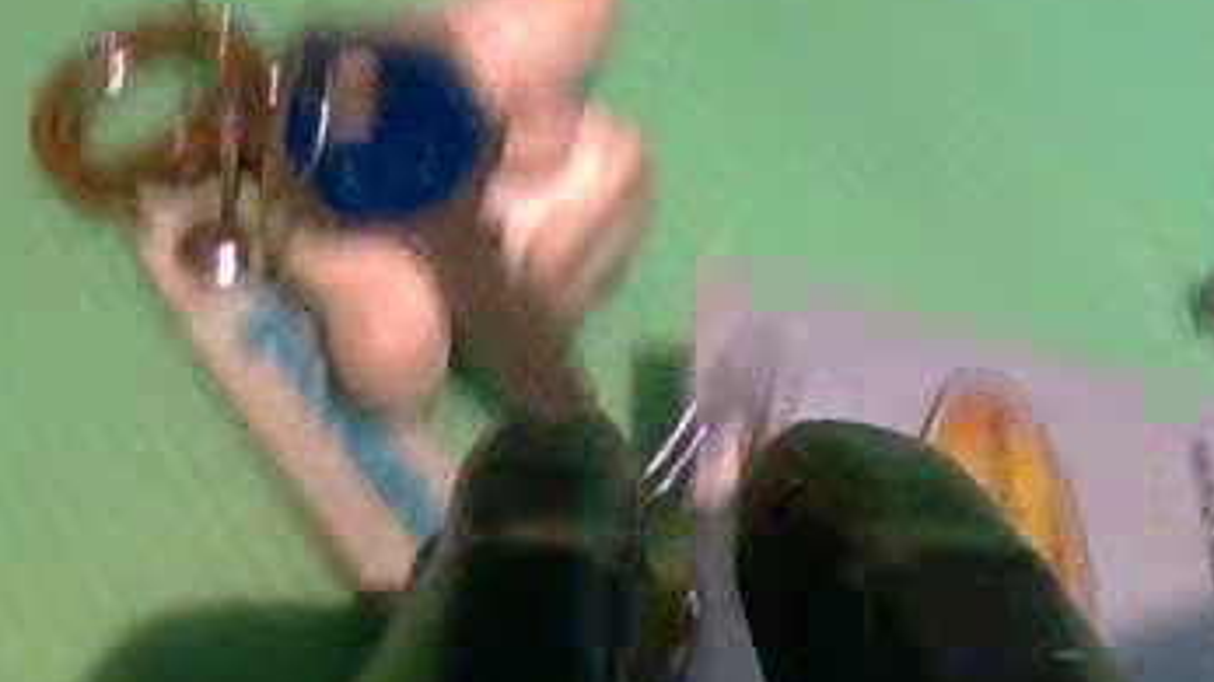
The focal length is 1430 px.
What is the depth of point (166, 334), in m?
0.141
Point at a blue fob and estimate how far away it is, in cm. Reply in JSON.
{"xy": [383, 134], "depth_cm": 12.9}
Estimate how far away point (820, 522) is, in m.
0.088
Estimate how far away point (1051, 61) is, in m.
0.175
